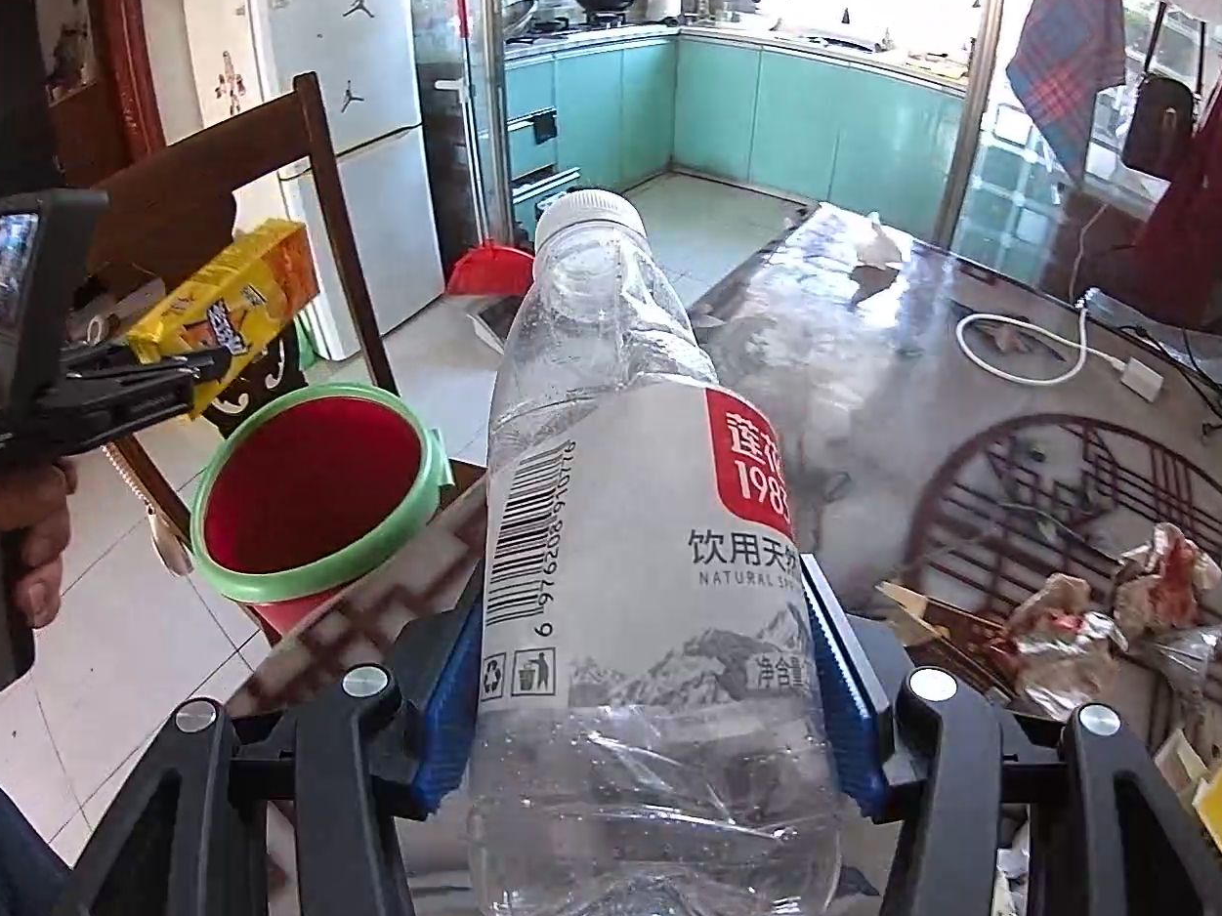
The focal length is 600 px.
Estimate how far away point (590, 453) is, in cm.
9.7
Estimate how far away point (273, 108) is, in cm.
51.2
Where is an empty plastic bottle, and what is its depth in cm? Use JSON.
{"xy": [636, 544], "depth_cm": 8.5}
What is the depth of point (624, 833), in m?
0.07
